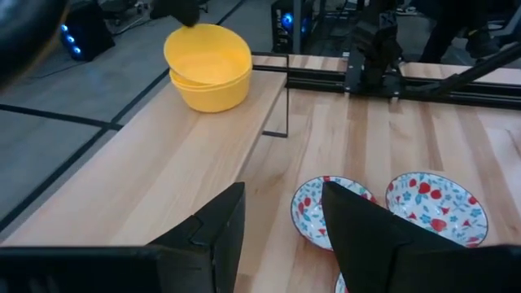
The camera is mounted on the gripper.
how far is the hand from the patterned bowls seen at (312, 207) at the finger tips
(in cm)
Answer:
30.9
